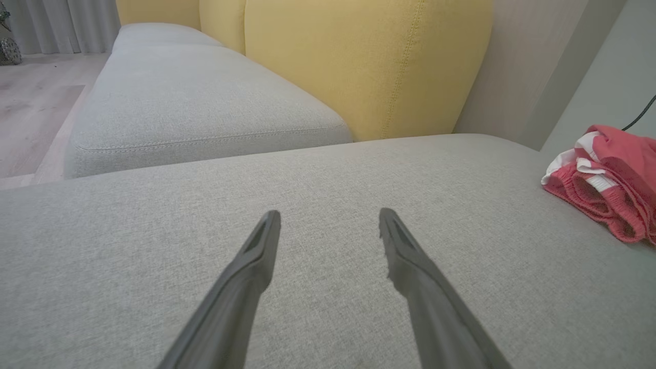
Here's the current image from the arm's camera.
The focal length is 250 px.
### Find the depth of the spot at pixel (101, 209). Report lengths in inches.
around 8 in

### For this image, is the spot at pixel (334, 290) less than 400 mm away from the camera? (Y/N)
Y

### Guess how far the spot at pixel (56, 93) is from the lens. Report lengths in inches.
around 57 in

